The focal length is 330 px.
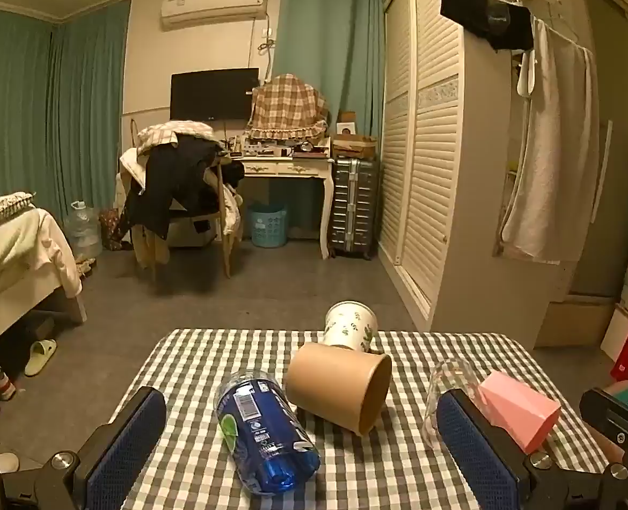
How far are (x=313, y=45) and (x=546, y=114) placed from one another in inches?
76.35

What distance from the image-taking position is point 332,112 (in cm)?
242.5

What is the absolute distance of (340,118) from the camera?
95.81 inches

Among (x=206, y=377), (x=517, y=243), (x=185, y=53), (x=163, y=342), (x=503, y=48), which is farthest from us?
(x=185, y=53)

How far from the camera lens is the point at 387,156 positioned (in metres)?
2.31

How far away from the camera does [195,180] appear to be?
141.1 centimetres

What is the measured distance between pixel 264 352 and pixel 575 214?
1374 mm

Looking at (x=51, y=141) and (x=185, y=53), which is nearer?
(x=185, y=53)

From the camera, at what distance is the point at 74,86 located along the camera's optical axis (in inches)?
92.34

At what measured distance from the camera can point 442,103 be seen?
1.35 metres

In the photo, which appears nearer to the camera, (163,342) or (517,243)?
(163,342)

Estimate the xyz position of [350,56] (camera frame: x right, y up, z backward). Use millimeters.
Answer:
(302, 1600, -2289)

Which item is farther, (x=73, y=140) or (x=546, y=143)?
(x=73, y=140)

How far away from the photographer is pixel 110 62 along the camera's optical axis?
7.537ft

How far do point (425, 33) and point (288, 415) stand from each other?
1911mm

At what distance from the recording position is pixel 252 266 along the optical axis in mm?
2131

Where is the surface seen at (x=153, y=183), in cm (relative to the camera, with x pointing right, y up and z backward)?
(-73.7, 35.0, -139.2)

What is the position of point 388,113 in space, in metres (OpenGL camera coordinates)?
(0.556, 1.069, -2.279)

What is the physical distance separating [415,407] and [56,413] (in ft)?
3.75

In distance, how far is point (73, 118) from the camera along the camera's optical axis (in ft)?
8.04

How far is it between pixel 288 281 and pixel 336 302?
0.37 m

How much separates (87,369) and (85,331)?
31.5cm

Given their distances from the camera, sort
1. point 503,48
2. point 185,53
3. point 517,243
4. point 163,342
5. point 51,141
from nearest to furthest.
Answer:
point 163,342
point 503,48
point 517,243
point 185,53
point 51,141
